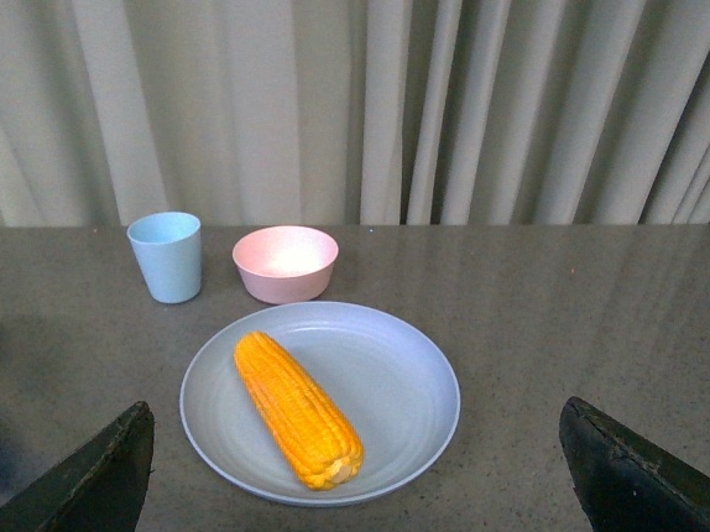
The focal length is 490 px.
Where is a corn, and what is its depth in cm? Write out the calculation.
Location: (316, 436)
Endpoints: (267, 425), (324, 391)
Size in pixels = sqrt((324 - 267)**2 + (425 - 391)**2) = 66 px
Physical size ~ 4.9 cm
Distance = focal length * physical size / size in pixels = 490 * 4.9 / 66 = 36.4 cm
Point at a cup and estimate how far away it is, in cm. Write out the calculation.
Location: (167, 283)
Endpoints: (163, 213), (167, 302)
Size in pixels = sqrt((167 - 163)**2 + (302 - 213)**2) = 89 px
Physical size ~ 10.4 cm
Distance = focal length * physical size / size in pixels = 490 * 10.4 / 89 = 57.3 cm
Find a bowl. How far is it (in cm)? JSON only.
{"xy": [285, 262], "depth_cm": 61.2}
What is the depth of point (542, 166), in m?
0.705
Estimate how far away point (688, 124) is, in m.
0.626
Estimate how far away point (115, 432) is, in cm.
8.6
